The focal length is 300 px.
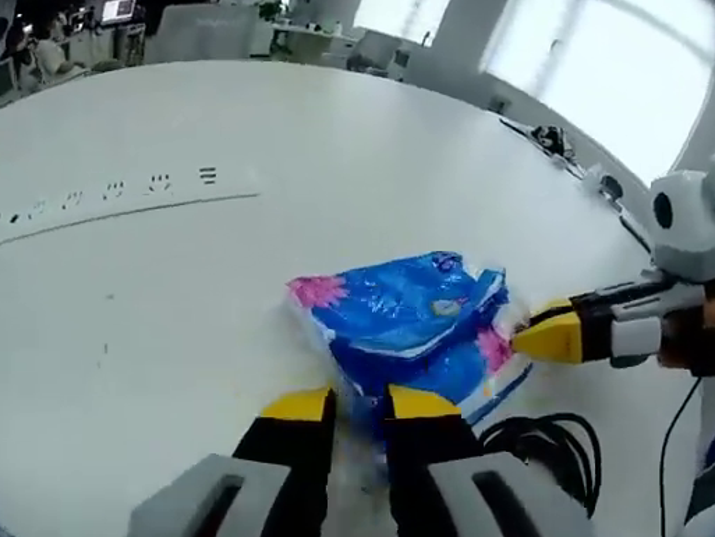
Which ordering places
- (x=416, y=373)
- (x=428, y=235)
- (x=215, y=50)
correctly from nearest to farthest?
(x=416, y=373), (x=428, y=235), (x=215, y=50)

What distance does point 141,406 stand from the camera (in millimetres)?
94

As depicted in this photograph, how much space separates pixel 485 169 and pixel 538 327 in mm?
339

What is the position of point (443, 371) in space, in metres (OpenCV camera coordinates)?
(0.045, 0.054, 0.141)

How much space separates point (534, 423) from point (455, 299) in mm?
89

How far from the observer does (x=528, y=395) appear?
155 mm

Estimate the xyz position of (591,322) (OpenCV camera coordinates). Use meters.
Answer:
(0.131, 0.032, 0.125)

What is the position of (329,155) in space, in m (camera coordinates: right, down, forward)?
(-0.029, -0.116, 0.287)

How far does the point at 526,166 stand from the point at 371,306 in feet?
1.984

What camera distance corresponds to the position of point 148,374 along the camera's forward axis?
10.5 centimetres

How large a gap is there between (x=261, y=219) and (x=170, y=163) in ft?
0.374

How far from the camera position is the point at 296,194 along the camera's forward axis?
0.736 feet

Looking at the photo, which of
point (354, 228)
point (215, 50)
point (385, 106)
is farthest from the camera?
point (215, 50)

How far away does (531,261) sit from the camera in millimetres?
266

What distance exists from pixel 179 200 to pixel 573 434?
0.327 meters

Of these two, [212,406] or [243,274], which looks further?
[243,274]

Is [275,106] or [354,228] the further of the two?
[275,106]

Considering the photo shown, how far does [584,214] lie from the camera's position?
489 millimetres

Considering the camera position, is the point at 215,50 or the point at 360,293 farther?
the point at 215,50

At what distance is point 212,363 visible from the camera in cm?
12.1

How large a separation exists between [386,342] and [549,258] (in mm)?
270

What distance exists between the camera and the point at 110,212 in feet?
0.507

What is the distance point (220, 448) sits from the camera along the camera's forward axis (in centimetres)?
9.7
